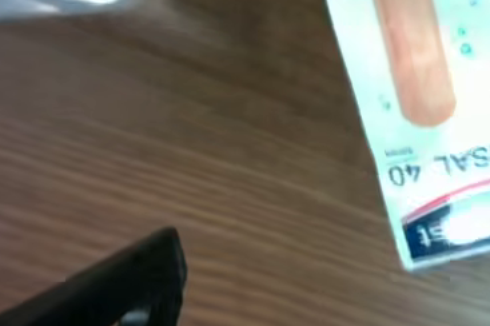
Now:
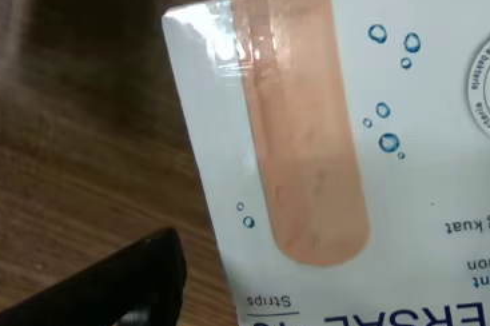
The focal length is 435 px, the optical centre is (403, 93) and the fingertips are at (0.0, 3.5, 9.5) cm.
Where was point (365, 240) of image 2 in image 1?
[454, 107]
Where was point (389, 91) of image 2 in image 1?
[463, 19]
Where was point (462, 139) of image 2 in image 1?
out of view
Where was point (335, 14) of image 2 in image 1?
out of view
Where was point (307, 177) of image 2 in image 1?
[420, 74]
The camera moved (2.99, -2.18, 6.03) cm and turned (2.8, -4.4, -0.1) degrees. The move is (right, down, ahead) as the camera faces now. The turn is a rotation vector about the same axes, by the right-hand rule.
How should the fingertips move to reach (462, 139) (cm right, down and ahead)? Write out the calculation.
Same point in image 1: out of view, so can't triangulate
Depth ≈ 7.8 cm
Right of the camera = (x - centre x) × depth / focal length = (462 - 403) × 7.8 / 435 = 1.1 cm
Down from the camera = (y - centre y) × depth / focal length = (139 - 93) × 7.8 / 435 = 0.8 cm
Offset = (right, down, depth) - fingertips = (1.1, 0.8, 7.8) - (0.0, 3.5, 9.5) = (1.1, -2.7, -1.7) cm
Between the fingers? no
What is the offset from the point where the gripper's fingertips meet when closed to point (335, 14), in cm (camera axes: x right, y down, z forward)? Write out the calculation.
Same point in image 1: out of view, so can't triangulate
Depth ≈ 7.8 cm
Right of the camera = (x - centre x) × depth / focal length = (335 - 403) × 7.8 / 435 = -1.2 cm
Down from the camera = (y - centre y) × depth / focal length = (14 - 93) × 7.8 / 435 = -1.4 cm
Offset = (right, down, depth) - fingertips = (-1.2, -1.4, 7.8) - (0.0, 3.5, 9.5) = (-1.2, -4.9, -1.7) cm
Between the fingers? no
